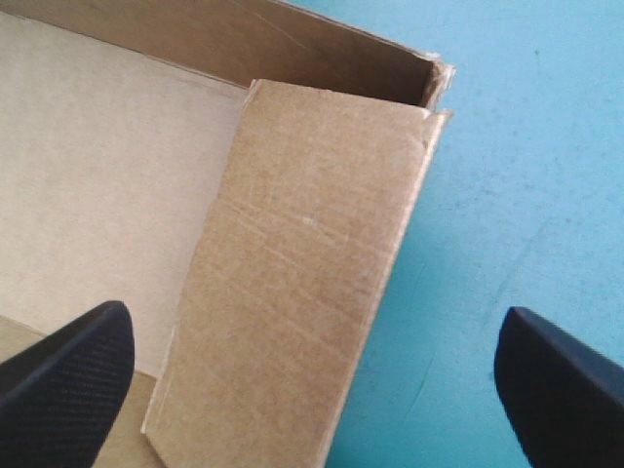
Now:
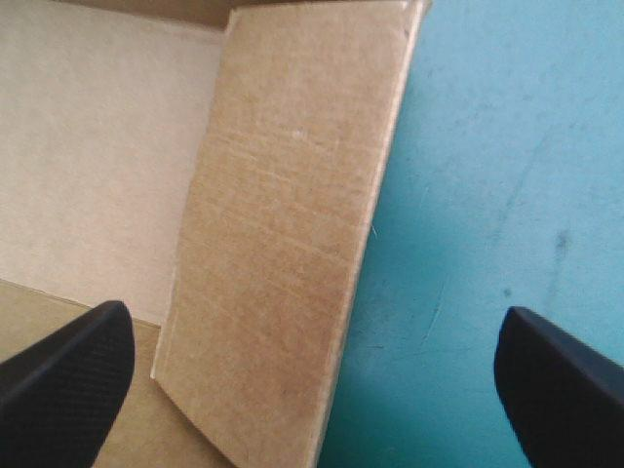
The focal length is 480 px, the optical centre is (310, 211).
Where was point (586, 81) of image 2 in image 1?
[587, 178]
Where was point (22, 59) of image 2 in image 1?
[29, 90]
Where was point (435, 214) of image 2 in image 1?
[428, 291]
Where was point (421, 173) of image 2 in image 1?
[418, 248]
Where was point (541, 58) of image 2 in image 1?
[545, 151]
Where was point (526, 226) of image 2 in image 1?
hidden
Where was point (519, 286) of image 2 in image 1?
hidden
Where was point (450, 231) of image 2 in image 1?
[442, 309]
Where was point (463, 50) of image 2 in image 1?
[470, 133]
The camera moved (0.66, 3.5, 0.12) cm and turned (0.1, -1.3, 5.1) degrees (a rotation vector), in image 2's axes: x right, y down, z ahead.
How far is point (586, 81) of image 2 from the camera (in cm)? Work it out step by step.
In image 1: (587, 178)
Lens distortion: small
Corrected for the turn = (587, 178) rotated by (-0.1, 1.3, -5.1) degrees = (598, 153)
Shift in y = 153 - 81 = 72 px
Pixels from centre = 153 - 211 = -58 px
Depth = (focal length × move down - pixels from centre × move ahead) / shift = (480 × 3.5 - (-58) × 0.12) / 72 = (1680 - (-6.96)) / 72 = 1686.96 / 72 = 23.4 cm
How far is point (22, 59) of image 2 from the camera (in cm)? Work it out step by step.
In image 1: (29, 90)
Lens distortion: small
Corrected for the turn = (29, 90) rotated by (-0.1, 1.3, -5.1) degrees = (34, 117)
Shift in y = 117 - 59 = 58 px
Pixels from centre = 117 - 211 = -94 px
Depth = (focal length × move down - pixels from centre × move ahead) / shift = (480 × 3.5 - (-94) × 0.12) / 58 = (1680 - (-11.28)) / 58 = 1691.28 / 58 = 29.2 cm
